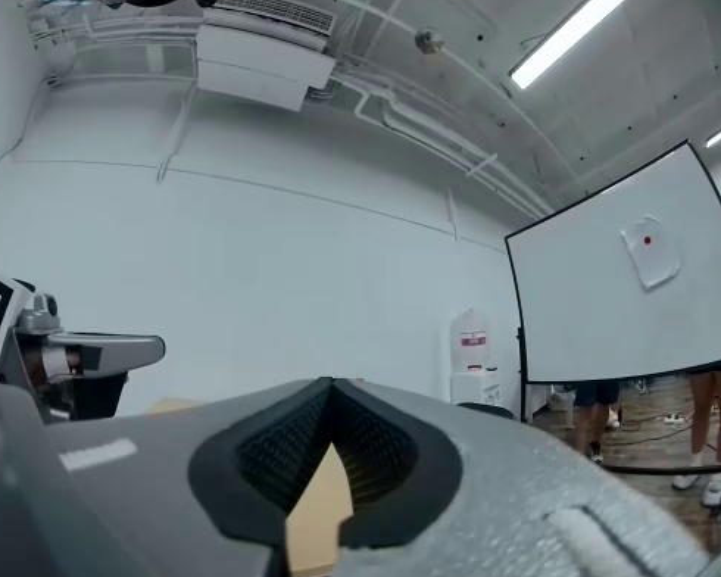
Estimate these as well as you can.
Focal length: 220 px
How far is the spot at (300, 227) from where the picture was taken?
135.9 centimetres
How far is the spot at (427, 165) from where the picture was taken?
218.1 centimetres
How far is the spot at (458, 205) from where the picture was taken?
224.7 centimetres
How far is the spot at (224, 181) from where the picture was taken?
117.5 centimetres
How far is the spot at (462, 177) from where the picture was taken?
247.8 centimetres
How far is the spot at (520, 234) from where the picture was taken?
115.9 centimetres
